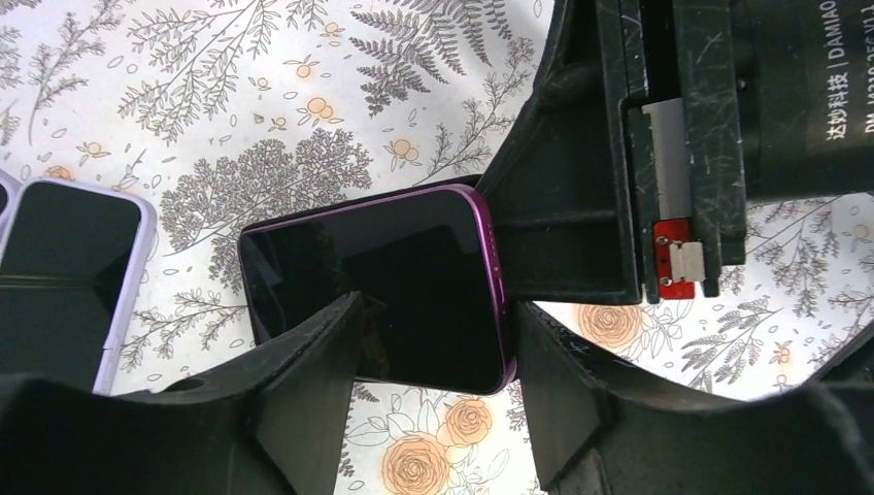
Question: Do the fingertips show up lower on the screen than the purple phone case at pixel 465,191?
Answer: yes

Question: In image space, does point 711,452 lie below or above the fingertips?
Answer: below

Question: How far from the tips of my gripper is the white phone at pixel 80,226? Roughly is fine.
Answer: 23cm

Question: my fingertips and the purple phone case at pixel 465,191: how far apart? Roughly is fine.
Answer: 4cm

